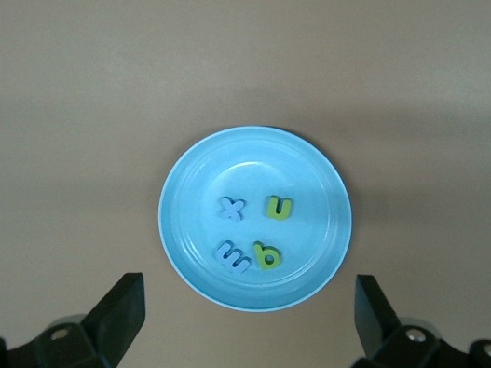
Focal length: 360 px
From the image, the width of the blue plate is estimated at 0.198 meters.
